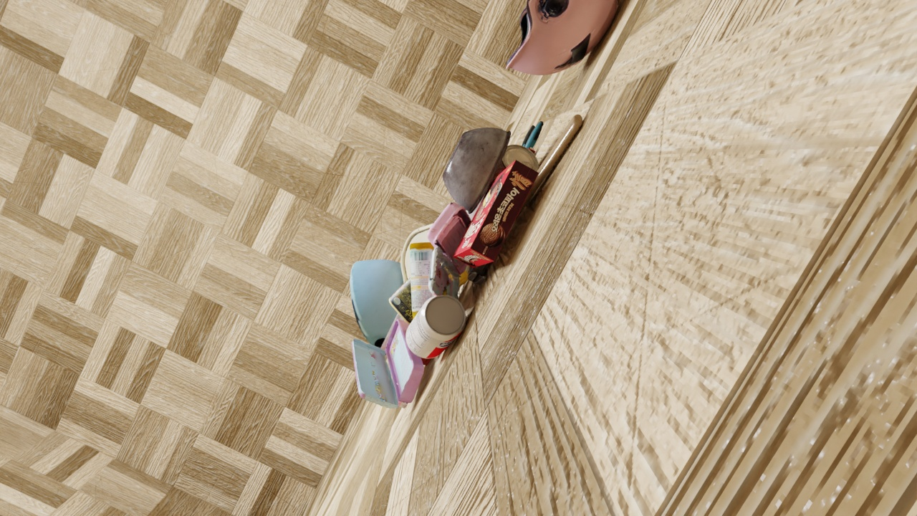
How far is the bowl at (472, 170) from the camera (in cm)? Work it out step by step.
Edge pixels: (497, 127), (459, 205)
Real span ≈ 13.7 cm
Span in the image = sqrt((497 - 459)^2 + (205 - 127)^2) = 87 px
Focal length ≈ 660 px
Distance from the camera = focal length * real span / span in the image = 660 * 13.7 / 87 = 103.9 cm
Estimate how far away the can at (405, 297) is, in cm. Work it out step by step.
Edge pixels: (446, 266), (401, 316)
Real span ≈ 12.6 cm
Span in the image = sqrt((446 - 401)^2 + (316 - 266)^2) = 67 px
Distance from the camera = focal length * real span / span in the image = 660 * 12.6 / 67 = 124.1 cm
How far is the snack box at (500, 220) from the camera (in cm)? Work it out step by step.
Edge pixels: (521, 163), (469, 265)
Real span ≈ 16.2 cm
Span in the image = sqrt((521 - 469)^2 + (265 - 163)^2) = 114 px
Distance from the camera = focal length * real span / span in the image = 660 * 16.2 / 114 = 93.8 cm
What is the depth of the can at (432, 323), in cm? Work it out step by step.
Edge pixels: (457, 298), (413, 354)
Real span ≈ 10.9 cm
Span in the image = sqrt((457 - 413)^2 + (354 - 298)^2) = 71 px
Distance from the camera = focal length * real span / span in the image = 660 * 10.9 / 71 = 101.3 cm
